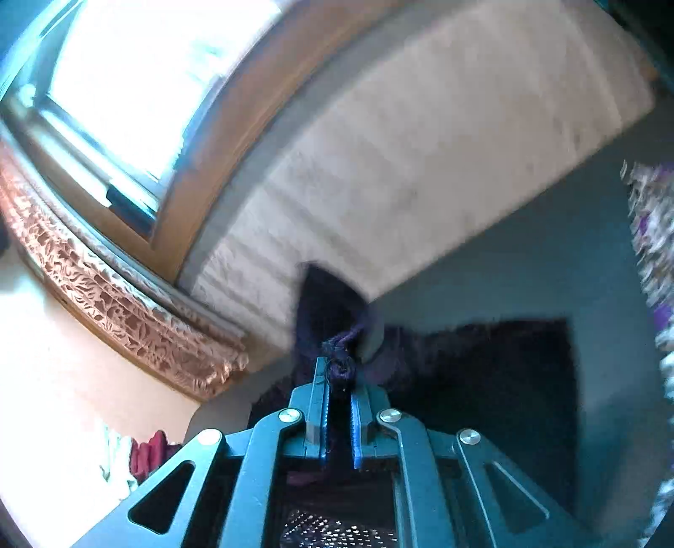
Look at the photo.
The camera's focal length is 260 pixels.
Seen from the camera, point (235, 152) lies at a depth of 40.6 centimeters.
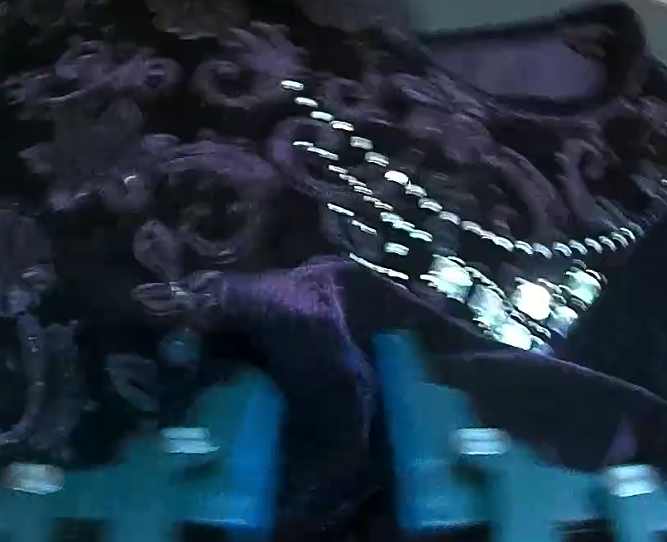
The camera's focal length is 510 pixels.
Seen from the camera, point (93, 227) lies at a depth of 14.3 centimeters.
